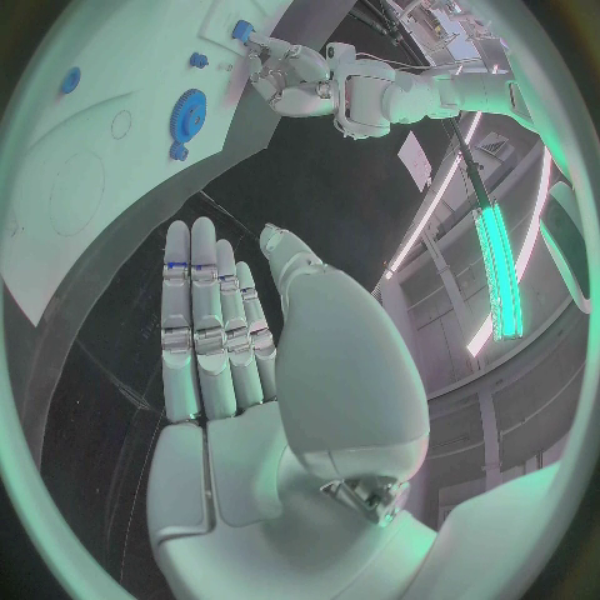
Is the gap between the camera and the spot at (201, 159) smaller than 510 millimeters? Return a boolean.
true
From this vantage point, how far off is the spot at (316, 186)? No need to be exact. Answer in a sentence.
The spot at (316, 186) sits about 953 millimeters away.
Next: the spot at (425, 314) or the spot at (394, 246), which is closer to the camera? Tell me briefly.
Going with the spot at (394, 246).
